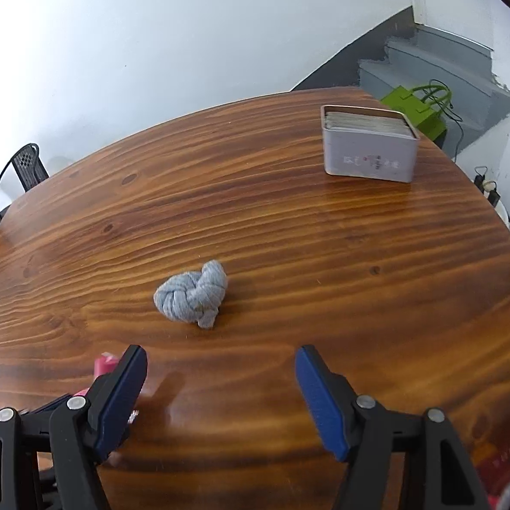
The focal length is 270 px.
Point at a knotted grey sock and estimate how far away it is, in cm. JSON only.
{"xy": [190, 296], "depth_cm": 18.7}
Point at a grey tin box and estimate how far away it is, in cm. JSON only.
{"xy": [354, 152], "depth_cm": 22.9}
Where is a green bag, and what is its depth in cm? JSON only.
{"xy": [401, 103], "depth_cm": 67.0}
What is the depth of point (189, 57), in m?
1.157
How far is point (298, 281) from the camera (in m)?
0.208
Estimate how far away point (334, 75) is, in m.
1.168
